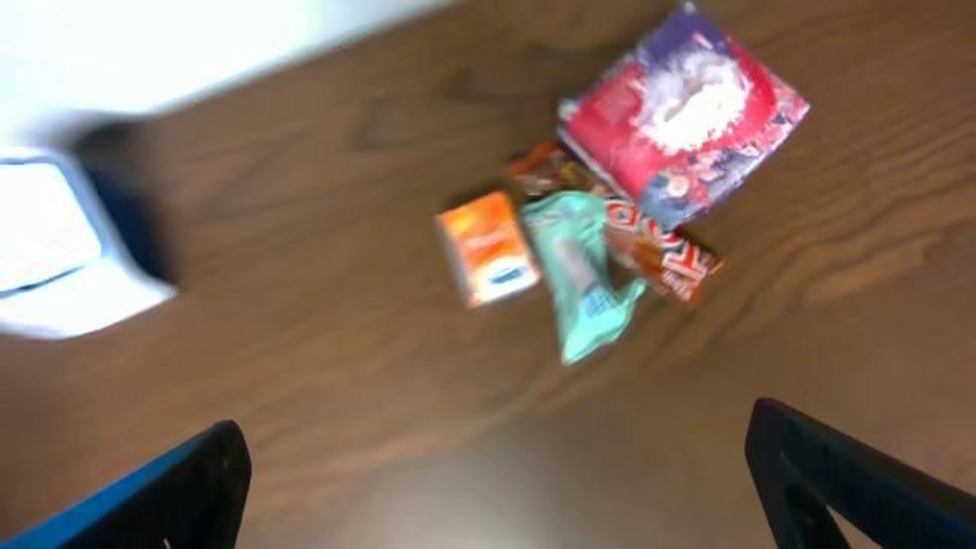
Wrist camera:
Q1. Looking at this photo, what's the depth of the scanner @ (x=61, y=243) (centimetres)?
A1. 33.3 centimetres

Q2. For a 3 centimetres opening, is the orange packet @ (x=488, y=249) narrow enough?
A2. no

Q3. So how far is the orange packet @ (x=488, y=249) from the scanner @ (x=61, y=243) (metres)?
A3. 0.293 metres

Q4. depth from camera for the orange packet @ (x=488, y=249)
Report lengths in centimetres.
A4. 36.8 centimetres

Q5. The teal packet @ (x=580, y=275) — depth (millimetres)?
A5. 349 millimetres

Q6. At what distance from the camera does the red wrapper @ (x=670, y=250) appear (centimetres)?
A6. 35.7 centimetres

